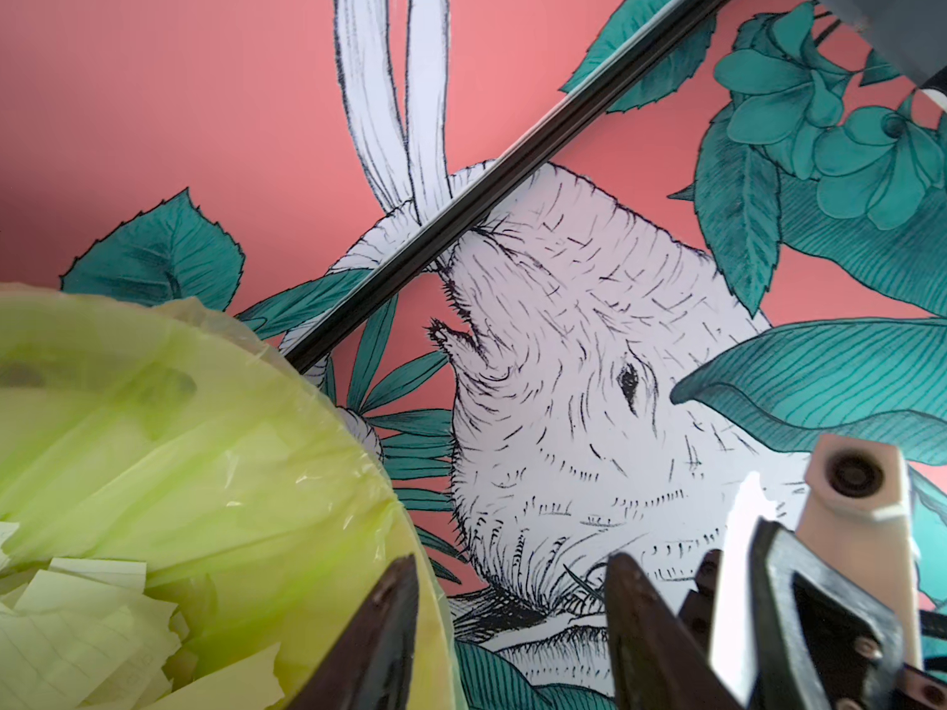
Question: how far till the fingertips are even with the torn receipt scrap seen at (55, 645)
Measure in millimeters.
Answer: 68 mm.

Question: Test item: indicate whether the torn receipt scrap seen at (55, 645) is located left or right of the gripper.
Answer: Left.

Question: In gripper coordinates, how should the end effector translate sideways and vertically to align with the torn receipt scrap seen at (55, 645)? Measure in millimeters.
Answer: Left by 240 mm, down by 153 mm.

